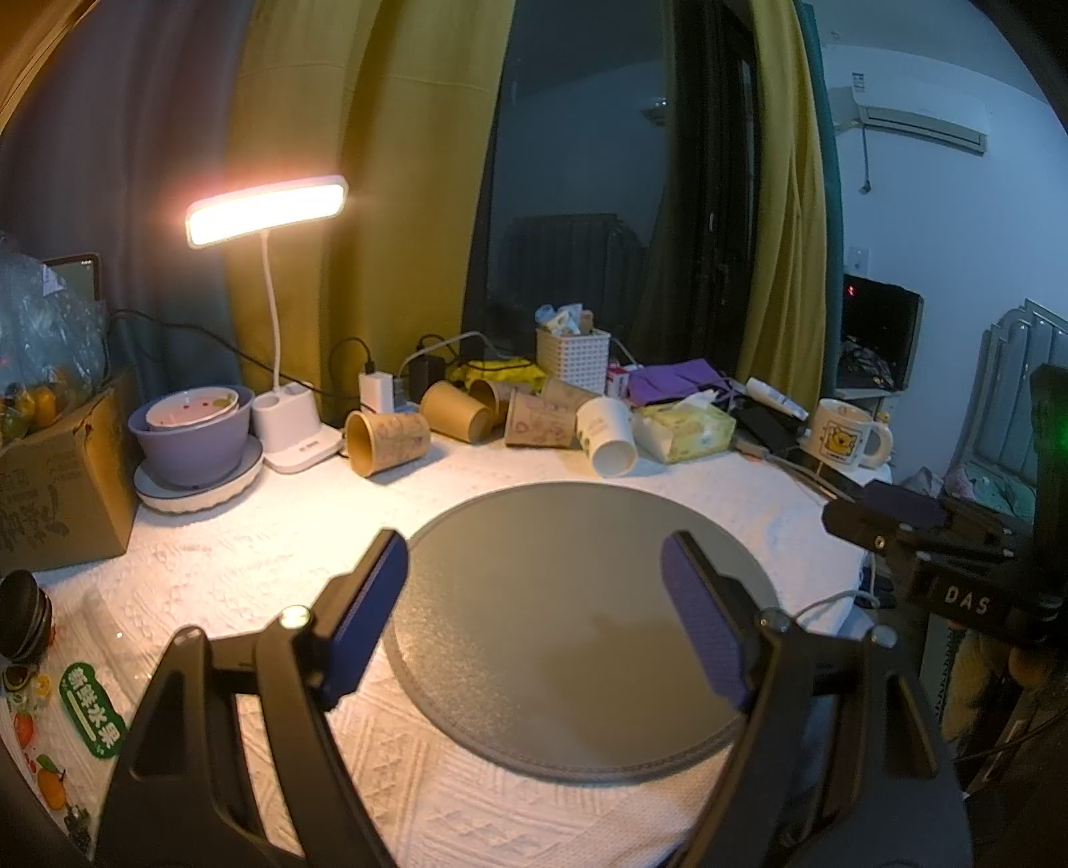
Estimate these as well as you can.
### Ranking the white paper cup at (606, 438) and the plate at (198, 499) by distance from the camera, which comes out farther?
white paper cup

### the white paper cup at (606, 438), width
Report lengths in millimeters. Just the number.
61

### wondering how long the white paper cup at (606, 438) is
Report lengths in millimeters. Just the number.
99

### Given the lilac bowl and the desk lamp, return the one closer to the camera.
lilac bowl

